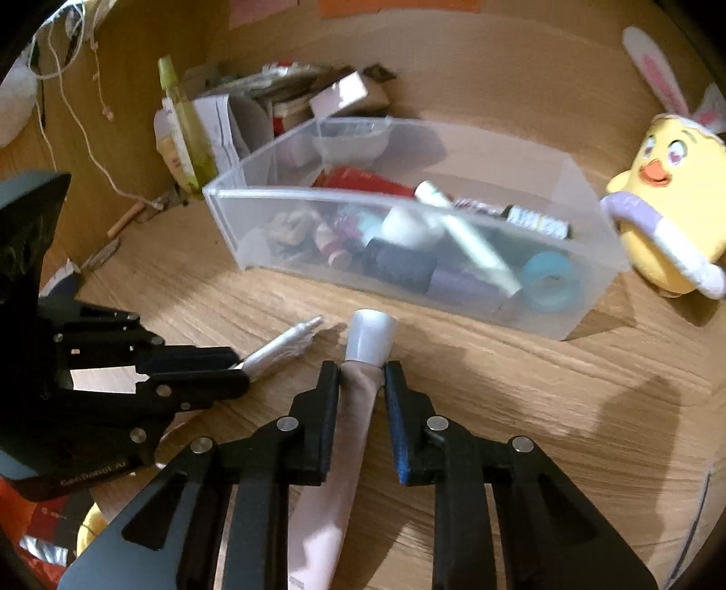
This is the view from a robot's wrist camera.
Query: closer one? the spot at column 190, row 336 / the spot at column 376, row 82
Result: It looks like the spot at column 190, row 336 is nearer.
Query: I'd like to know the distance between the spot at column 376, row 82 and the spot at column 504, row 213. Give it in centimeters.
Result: 24.7 cm or so.
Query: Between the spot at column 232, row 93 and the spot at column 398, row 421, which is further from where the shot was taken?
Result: The spot at column 232, row 93, by depth.
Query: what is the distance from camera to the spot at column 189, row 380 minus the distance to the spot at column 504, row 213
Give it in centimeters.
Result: Approximately -6.0 cm.
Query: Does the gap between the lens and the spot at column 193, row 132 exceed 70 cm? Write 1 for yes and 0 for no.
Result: 0
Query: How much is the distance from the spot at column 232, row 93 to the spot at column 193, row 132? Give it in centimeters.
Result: ~9.2 cm
